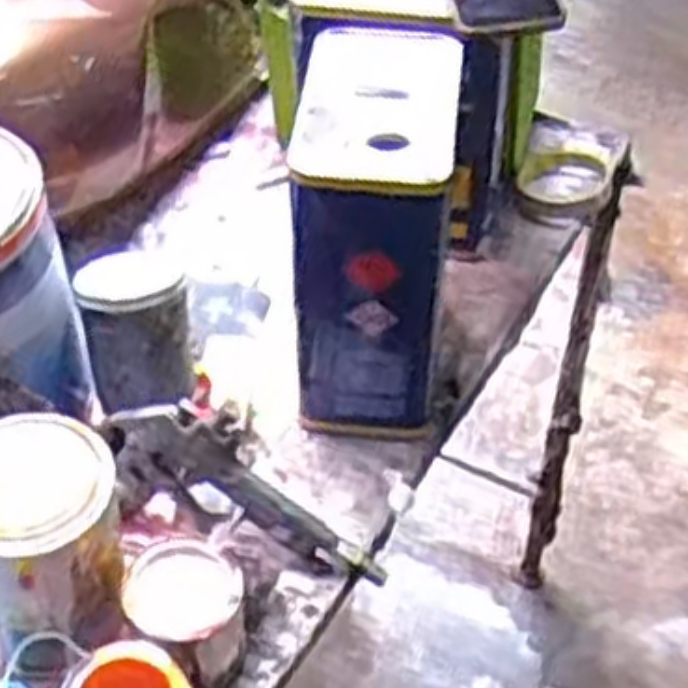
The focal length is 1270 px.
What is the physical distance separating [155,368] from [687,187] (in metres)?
1.702

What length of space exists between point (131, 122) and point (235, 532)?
1.395 ft

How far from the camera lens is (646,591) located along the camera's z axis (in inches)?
69.13

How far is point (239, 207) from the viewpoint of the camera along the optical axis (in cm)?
118.0

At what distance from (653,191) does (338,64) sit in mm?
1556

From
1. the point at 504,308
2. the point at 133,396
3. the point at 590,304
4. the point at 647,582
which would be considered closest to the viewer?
the point at 133,396

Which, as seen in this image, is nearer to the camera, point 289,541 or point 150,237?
point 289,541

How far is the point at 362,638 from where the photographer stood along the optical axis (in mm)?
1677

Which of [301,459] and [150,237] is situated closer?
[301,459]

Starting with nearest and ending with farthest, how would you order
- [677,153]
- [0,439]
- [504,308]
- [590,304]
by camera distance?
[0,439] → [504,308] → [590,304] → [677,153]

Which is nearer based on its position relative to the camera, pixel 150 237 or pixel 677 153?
pixel 150 237

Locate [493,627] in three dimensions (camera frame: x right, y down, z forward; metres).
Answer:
(0.189, 0.361, 1.704)

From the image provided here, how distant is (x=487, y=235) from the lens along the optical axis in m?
1.125

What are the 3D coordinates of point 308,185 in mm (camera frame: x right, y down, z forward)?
(-23, -102, 816)

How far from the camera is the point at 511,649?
167.4 centimetres

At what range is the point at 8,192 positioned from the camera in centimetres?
83.7

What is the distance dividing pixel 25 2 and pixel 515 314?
20.66 inches

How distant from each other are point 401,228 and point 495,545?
1.033 metres

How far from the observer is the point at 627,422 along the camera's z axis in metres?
1.938

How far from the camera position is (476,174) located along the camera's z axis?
1116 millimetres

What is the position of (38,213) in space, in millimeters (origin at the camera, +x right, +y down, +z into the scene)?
(-211, -90, 862)

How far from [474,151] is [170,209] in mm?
288

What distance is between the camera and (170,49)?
3.930 feet
